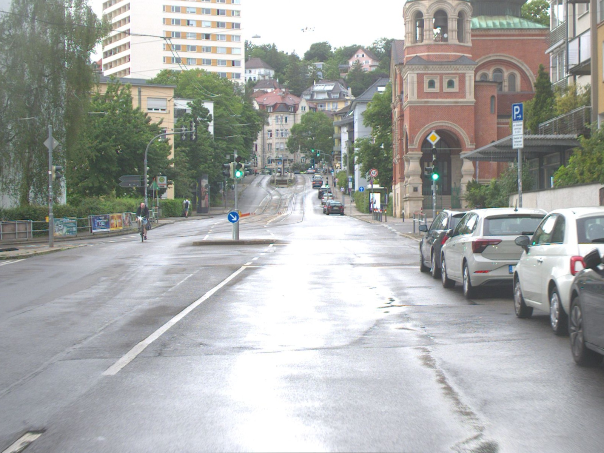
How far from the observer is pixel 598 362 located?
38.9 ft

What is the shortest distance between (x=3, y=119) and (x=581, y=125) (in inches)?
1278

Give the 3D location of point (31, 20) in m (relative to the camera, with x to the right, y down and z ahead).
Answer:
(-14.98, -11.34, 71.60)

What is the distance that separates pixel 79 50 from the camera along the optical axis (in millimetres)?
69465

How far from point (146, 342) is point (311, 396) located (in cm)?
456

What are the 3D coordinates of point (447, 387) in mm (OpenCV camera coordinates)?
(1319, 1450, 11744)

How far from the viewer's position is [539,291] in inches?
653

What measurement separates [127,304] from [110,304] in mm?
281

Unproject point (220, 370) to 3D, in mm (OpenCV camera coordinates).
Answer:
(-820, 1440, 13006)

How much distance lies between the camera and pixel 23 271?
3200cm

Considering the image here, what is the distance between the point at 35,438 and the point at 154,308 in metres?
10.9

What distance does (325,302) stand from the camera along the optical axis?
2128cm

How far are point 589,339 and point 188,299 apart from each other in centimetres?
1063

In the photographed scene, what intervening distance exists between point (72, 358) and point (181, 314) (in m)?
5.52

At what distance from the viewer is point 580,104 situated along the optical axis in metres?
48.9

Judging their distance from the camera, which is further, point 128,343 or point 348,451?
point 128,343

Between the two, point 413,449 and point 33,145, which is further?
point 33,145

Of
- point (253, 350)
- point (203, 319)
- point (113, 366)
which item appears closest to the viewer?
point (113, 366)

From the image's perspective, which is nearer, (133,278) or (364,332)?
(364,332)

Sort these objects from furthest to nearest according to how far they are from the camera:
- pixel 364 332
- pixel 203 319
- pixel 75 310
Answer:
pixel 75 310
pixel 203 319
pixel 364 332

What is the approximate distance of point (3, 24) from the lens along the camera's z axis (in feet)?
247

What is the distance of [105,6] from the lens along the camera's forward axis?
2755 inches

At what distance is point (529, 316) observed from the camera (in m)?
17.3
